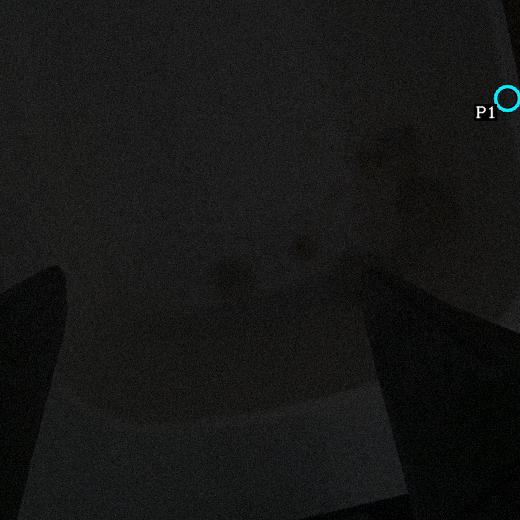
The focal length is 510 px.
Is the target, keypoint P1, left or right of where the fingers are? right
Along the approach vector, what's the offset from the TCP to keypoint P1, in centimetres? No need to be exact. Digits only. 15
